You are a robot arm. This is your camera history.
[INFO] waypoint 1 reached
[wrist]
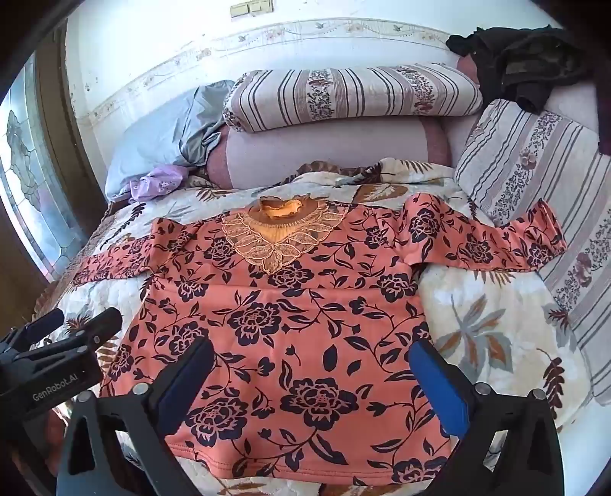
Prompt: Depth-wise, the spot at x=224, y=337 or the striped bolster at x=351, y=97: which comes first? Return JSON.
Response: {"answer": "spot at x=224, y=337"}

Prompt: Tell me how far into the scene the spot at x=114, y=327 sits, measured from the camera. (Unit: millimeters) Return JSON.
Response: {"answer_mm": 124}

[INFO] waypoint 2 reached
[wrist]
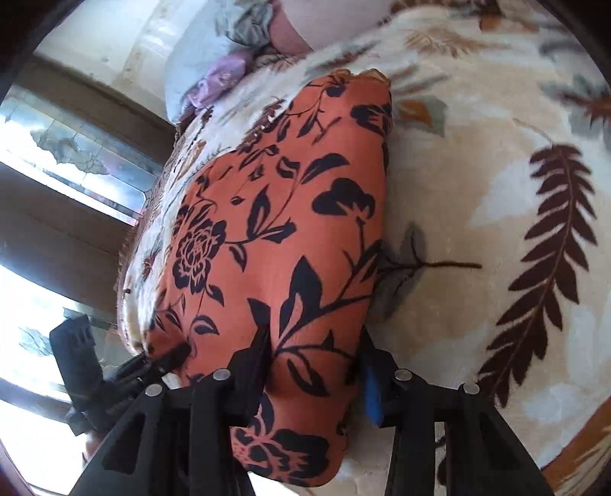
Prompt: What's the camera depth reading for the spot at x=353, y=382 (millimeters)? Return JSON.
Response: {"answer_mm": 94}

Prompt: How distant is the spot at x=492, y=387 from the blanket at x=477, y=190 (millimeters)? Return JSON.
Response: {"answer_mm": 112}

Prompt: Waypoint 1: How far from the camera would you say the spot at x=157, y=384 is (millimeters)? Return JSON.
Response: {"answer_mm": 66}

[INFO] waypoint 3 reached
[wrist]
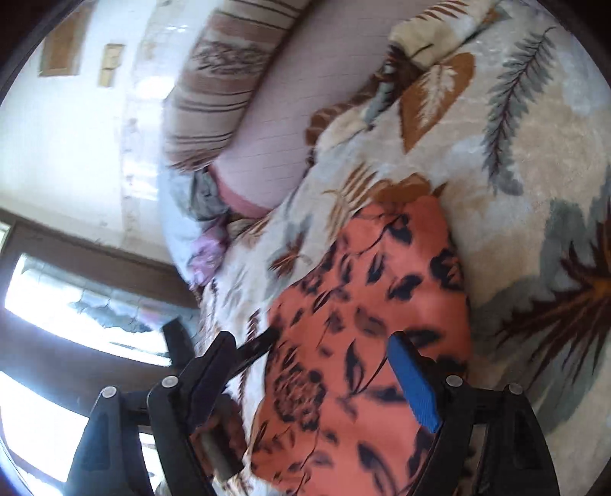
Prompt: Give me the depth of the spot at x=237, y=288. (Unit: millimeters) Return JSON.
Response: {"answer_mm": 584}

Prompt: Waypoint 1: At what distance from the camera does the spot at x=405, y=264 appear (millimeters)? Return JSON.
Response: {"answer_mm": 343}

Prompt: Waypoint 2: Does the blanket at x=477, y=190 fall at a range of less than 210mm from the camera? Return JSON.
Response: {"answer": true}

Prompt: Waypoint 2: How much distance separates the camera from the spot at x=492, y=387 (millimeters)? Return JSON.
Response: {"answer_mm": 76}

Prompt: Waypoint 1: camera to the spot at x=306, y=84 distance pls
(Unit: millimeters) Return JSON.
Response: {"answer_mm": 461}

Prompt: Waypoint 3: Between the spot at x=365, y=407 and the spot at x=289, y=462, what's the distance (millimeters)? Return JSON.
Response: {"answer_mm": 126}

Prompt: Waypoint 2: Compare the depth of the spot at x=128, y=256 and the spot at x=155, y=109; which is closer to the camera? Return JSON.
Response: {"answer": "spot at x=128, y=256"}

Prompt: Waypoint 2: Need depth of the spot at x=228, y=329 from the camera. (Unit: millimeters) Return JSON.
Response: {"answer_mm": 135}

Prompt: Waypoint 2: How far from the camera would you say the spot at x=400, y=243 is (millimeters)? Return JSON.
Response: {"answer_mm": 133}

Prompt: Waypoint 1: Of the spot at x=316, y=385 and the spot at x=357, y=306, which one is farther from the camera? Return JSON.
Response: {"answer": "spot at x=357, y=306"}

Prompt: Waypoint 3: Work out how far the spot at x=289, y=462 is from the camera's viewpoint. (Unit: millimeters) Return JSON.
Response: {"answer_mm": 180}

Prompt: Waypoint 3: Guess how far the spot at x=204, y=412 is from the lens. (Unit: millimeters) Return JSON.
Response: {"answer_mm": 70}

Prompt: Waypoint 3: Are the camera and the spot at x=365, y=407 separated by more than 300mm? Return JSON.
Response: {"answer": false}

